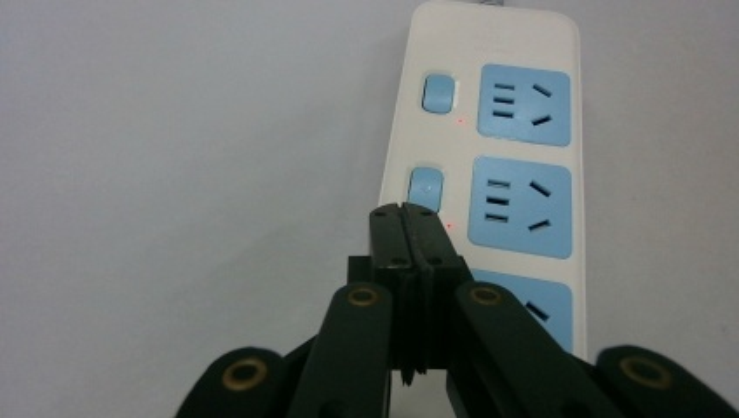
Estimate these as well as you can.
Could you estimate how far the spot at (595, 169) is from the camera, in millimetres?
168 mm

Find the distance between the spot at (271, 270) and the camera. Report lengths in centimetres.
15.6 cm

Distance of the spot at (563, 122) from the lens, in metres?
0.142 m

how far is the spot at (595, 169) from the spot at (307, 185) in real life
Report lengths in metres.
0.128 m

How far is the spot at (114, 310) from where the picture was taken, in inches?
6.0 in

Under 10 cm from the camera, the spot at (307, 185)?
no

